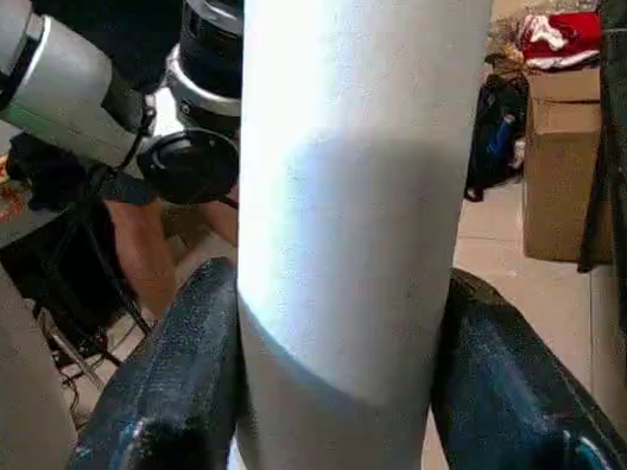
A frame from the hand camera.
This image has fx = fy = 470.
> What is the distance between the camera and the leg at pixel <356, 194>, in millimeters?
About 69 millimeters
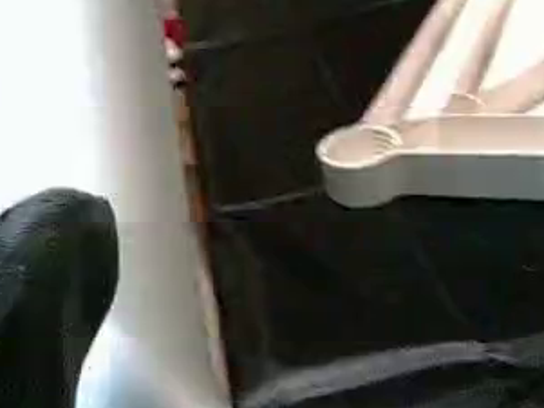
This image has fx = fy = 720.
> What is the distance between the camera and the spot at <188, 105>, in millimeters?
About 696 millimeters
